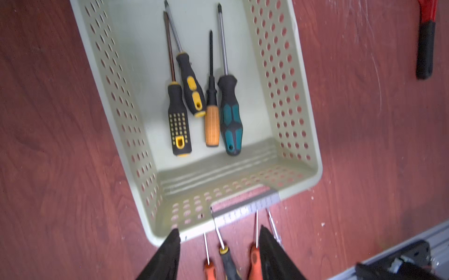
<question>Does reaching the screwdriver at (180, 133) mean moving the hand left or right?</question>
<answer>Left.</answer>
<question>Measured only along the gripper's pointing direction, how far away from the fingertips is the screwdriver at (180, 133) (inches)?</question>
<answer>5.2 inches.</answer>
